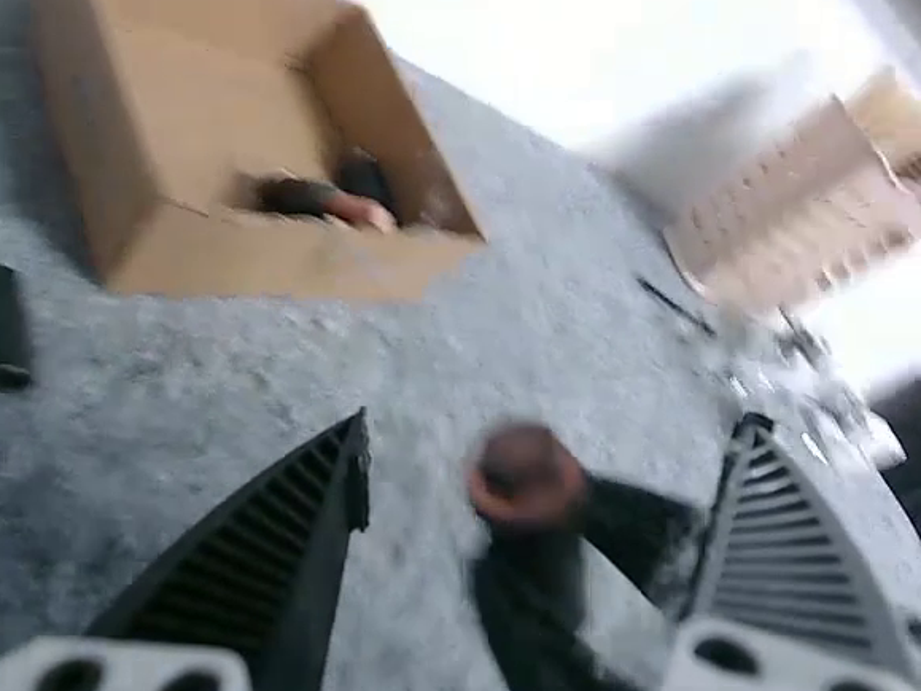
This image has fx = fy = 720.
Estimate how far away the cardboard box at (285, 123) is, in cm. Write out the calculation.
Actual size: about 15.6 cm
Opposite edges: (54, 123), (423, 123)
Size in the image = 423 - 54 = 369 px
Depth = focal length * actual size / size in the image = 720 * 15.6 / 369 = 30.4 cm
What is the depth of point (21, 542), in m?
0.182
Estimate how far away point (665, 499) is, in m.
0.140
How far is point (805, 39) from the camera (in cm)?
55.1
